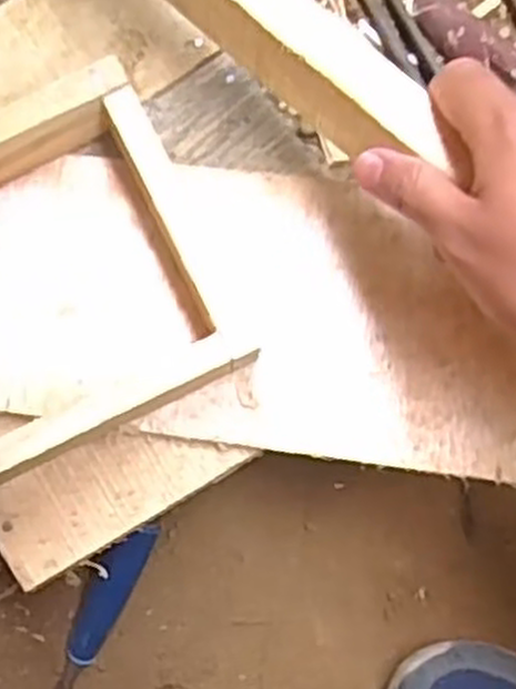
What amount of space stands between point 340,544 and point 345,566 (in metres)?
0.013

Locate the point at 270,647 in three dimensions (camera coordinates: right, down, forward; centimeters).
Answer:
(0.7, 17.2, 48.7)

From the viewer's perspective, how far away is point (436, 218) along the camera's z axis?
0.351 m

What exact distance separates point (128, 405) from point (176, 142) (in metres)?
0.143

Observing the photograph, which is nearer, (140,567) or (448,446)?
(448,446)

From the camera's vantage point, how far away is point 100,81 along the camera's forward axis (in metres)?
0.415

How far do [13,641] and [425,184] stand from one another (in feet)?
1.236

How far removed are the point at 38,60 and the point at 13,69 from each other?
1.3 centimetres

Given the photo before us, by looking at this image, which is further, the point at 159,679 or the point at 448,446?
the point at 159,679

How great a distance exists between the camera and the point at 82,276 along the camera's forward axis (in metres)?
0.440

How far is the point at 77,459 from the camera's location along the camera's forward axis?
42.9cm

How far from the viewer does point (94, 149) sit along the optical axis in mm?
452

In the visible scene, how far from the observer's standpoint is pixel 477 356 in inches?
16.76

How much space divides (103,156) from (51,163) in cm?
2.6

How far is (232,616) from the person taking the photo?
491mm

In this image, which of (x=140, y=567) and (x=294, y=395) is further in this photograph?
(x=140, y=567)

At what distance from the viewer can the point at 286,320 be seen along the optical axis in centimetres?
42.5

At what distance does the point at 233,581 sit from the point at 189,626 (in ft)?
0.123

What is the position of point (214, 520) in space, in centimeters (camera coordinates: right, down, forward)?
(-2.5, 10.1, 49.9)

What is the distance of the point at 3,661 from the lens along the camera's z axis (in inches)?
21.39

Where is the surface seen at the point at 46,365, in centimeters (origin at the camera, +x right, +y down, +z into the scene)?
(-10.5, 1.1, 43.1)
